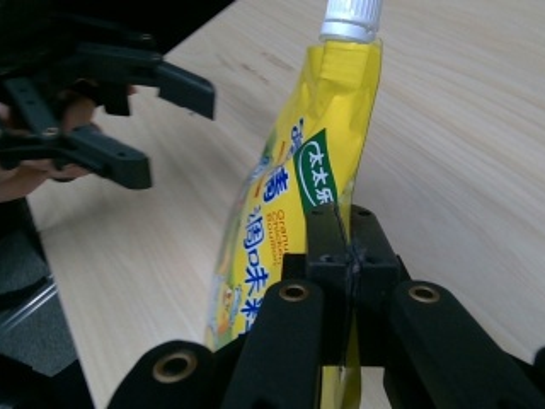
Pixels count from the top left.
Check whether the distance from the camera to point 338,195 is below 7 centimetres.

No.

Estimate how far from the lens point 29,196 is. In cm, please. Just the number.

41.0

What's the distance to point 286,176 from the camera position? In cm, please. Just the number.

13.3

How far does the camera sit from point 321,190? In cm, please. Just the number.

11.2

